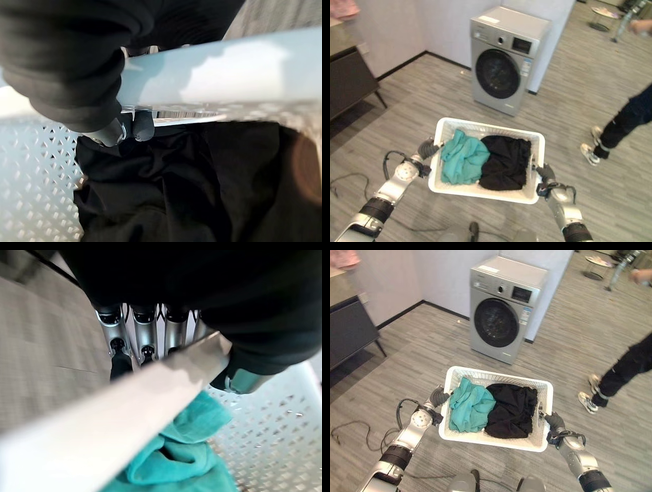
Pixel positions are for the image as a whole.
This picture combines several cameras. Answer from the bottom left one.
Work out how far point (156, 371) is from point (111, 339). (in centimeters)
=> ~5.3 centimeters
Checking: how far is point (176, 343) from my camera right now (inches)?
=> ~5.0 inches
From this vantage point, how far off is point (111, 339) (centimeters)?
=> ~11.4 centimeters
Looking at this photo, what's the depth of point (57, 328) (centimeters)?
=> ~90.6 centimeters
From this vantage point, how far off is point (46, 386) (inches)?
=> ~28.2 inches
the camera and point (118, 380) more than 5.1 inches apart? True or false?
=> false
